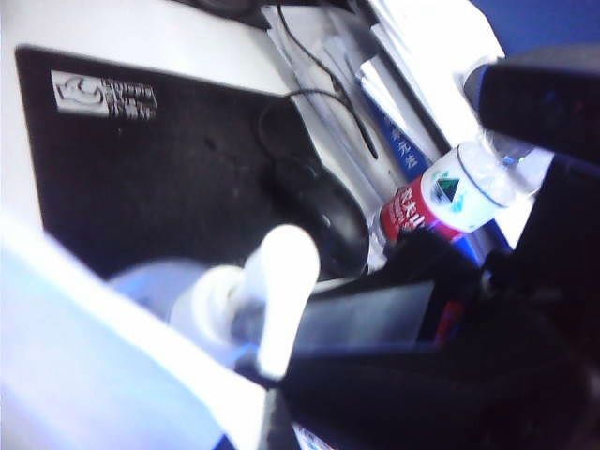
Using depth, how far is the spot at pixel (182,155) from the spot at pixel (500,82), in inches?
around 9.9 inches
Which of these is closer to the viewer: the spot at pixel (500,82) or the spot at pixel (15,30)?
the spot at pixel (500,82)
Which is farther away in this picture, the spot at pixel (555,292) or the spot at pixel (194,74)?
the spot at pixel (194,74)
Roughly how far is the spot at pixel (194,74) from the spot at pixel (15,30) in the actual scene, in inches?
around 5.4 inches
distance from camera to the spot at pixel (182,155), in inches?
around 13.0 inches
